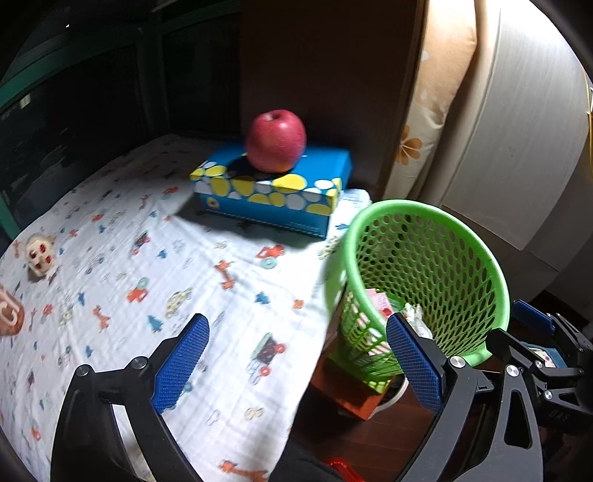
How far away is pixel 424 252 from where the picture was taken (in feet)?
1.25

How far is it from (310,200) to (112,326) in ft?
1.07

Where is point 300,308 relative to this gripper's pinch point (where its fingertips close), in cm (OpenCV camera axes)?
(0.5, 3.1, 13.3)

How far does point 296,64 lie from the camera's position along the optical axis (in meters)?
0.29

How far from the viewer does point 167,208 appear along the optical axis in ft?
1.27

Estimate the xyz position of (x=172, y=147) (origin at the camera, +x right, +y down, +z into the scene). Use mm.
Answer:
(-381, -325, 575)

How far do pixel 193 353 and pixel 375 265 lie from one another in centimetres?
38.2

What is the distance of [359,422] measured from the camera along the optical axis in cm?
60.4

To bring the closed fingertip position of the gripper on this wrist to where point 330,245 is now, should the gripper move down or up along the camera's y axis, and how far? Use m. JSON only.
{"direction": "up", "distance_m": 0.044}

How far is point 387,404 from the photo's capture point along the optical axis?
434 millimetres

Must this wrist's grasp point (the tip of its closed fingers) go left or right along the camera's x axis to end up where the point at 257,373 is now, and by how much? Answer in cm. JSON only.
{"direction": "left", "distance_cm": 4.0}

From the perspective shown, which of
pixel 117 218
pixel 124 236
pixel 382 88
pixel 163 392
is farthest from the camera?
pixel 117 218

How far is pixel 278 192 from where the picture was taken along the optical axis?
0.947 feet

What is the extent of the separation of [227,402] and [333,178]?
298mm

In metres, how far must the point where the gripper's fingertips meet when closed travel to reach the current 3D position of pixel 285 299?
0.14

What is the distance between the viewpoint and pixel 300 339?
0.24 metres

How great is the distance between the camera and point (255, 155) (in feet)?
0.89

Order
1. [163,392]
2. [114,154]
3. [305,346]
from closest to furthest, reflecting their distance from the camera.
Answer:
1. [163,392]
2. [305,346]
3. [114,154]

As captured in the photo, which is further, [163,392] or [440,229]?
[440,229]

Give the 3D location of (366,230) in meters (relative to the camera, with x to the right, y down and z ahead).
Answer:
(0.105, -0.033, 0.330)

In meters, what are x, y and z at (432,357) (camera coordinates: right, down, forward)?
(0.053, 0.041, 0.070)

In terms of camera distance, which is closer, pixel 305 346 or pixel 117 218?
pixel 305 346

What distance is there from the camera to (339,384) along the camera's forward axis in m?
0.44

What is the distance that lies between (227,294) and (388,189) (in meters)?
0.66

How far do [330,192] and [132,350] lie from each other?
324 millimetres

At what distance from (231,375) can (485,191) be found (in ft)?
2.34

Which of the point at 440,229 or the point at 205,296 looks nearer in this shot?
the point at 205,296
